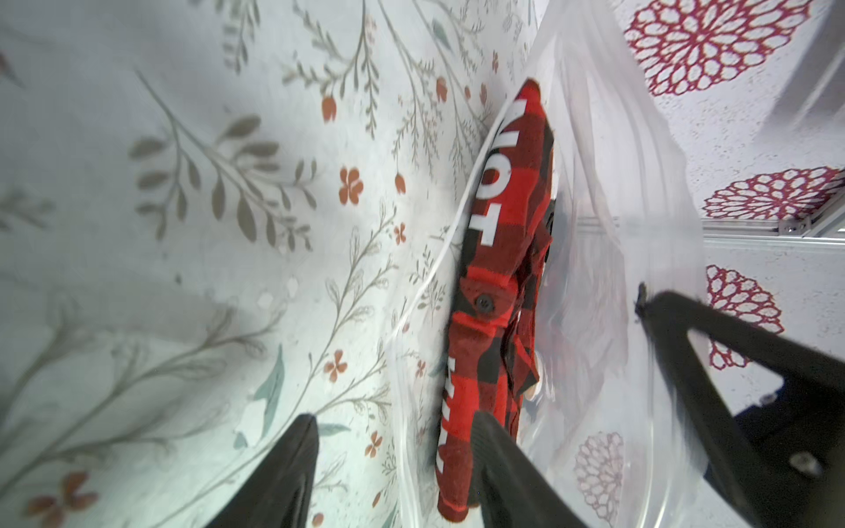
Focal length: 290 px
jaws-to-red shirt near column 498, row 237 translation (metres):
right 0.06, then up 0.01, then forward 0.12
